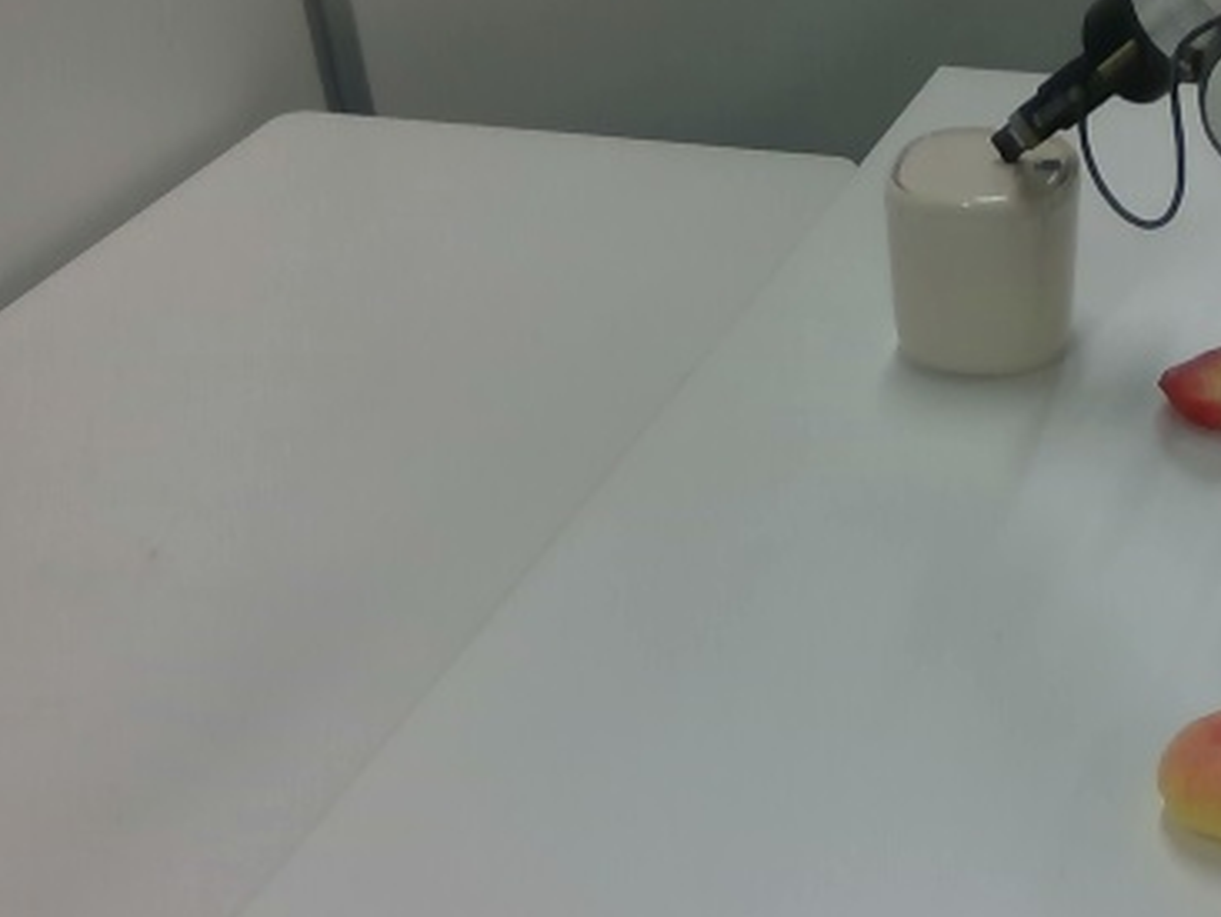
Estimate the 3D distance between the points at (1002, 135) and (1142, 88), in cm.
13.5
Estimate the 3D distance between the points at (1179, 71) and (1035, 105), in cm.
9.4
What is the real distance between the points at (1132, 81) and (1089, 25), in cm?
4.6
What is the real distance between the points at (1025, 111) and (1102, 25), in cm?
7.3
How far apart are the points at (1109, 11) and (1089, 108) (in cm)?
7.6
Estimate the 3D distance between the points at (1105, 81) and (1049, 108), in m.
0.041
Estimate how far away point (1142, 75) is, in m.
1.274
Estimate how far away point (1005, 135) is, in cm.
139.3
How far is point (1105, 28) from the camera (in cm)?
127.2
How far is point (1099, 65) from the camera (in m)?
1.285
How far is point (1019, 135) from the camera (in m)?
1.386
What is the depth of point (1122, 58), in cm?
127.1
